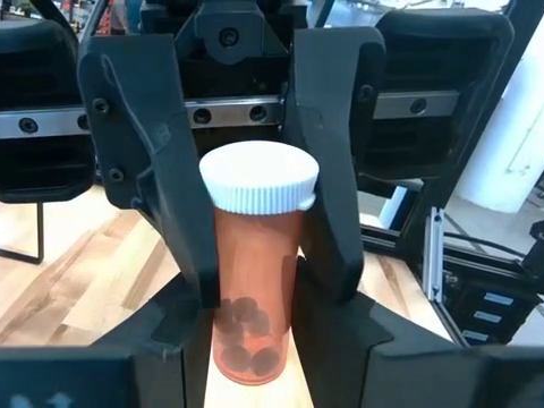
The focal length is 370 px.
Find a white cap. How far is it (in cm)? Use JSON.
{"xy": [257, 173], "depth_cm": 7.1}
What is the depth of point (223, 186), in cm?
7.2
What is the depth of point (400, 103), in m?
0.135
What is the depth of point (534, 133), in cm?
302.8
